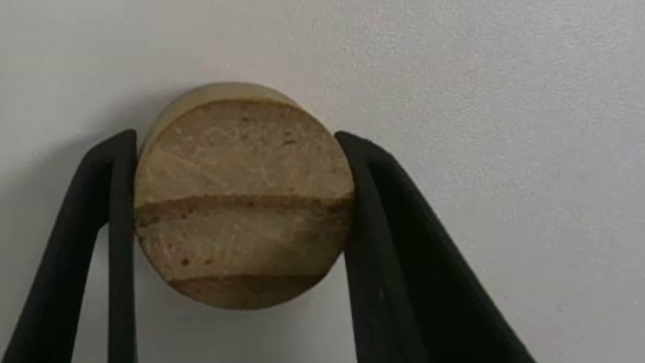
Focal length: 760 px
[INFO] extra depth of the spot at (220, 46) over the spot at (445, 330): 33 mm.
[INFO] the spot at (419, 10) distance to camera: 129 mm.
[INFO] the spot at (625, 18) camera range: 135 mm.
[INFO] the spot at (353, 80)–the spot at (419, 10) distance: 15 mm.
